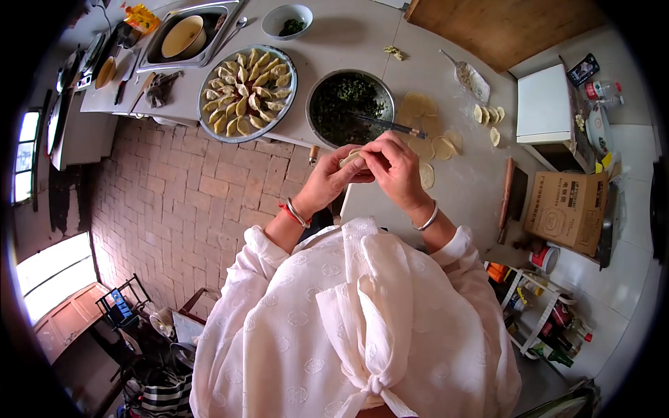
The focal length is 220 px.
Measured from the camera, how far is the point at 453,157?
1.916 ft

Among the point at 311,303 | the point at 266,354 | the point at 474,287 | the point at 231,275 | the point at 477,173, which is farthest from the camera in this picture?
the point at 477,173

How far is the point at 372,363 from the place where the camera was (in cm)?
13.7

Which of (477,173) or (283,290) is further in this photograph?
(477,173)

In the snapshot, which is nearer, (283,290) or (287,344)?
(287,344)

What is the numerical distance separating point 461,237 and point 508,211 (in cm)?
48.9

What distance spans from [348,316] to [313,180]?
220 mm

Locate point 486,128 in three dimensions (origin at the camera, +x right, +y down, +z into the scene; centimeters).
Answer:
(49.2, -27.6, 56.5)

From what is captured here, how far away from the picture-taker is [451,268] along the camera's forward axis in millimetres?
332

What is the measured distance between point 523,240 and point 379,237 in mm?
773

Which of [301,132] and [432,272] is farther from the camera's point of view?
[301,132]

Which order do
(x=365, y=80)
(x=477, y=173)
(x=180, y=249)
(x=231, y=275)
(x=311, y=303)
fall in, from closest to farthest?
(x=311, y=303), (x=231, y=275), (x=365, y=80), (x=477, y=173), (x=180, y=249)

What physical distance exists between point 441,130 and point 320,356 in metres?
0.633

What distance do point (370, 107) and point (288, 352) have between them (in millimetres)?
569

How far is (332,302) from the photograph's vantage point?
0.203 meters

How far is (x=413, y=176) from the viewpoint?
290 millimetres

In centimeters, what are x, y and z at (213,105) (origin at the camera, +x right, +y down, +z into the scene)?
(-37.4, -30.6, 49.2)

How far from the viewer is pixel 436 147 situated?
572 mm

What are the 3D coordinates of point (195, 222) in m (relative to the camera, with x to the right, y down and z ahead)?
(-1.050, 0.092, 1.285)

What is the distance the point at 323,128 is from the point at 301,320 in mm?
455

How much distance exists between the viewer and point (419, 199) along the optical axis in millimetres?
314

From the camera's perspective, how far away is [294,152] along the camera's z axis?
1.232 metres

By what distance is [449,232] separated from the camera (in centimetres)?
34.1
